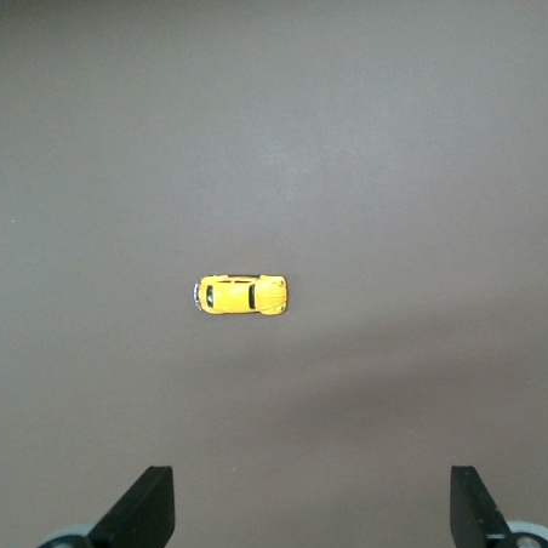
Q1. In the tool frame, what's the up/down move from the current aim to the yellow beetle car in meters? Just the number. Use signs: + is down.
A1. -0.031

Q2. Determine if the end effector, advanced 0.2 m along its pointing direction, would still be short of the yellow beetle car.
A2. yes

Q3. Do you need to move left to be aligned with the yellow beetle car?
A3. yes

